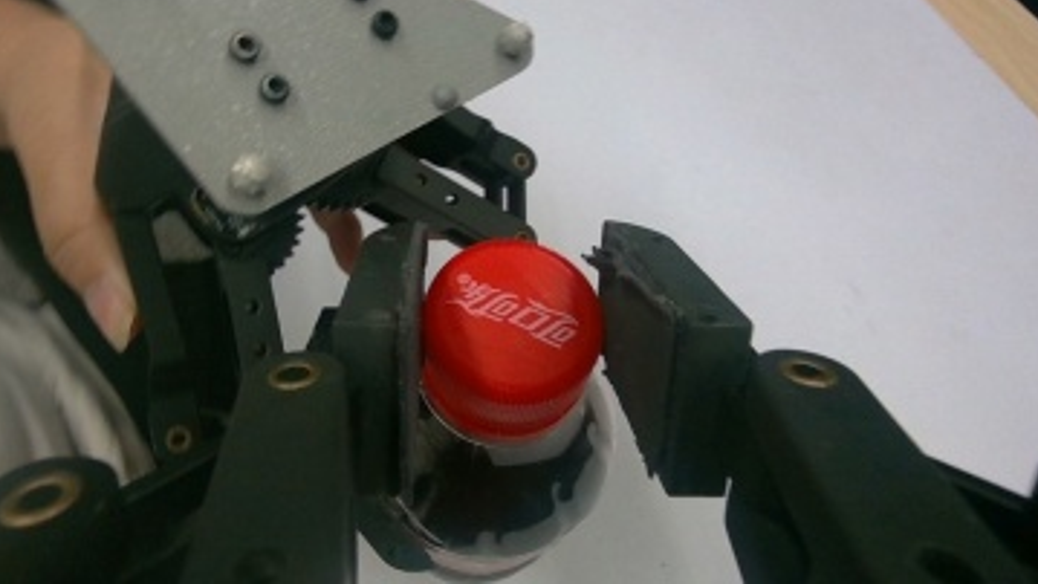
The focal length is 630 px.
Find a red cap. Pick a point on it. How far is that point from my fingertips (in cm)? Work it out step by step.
Where the fingertips would meet: at (505, 273), depth ≈ 11.2 cm
Red cap: at (510, 307), depth ≈ 11.2 cm
Forward = object depth - fingertip depth = 11.2 - 11.2 = 0.0 cm
Right of the fingertips ≈ 0.1 cm
Down from the fingertips ≈ 0.6 cm
Distance = √(forward² + right² + down²) = √(0.0² + 0.1² + 0.6²) = 0.6 cm
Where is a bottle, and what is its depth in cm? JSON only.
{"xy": [519, 438], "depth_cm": 11.6}
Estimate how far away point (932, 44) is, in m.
0.424
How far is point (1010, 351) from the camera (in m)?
0.309
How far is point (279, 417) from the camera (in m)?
0.062
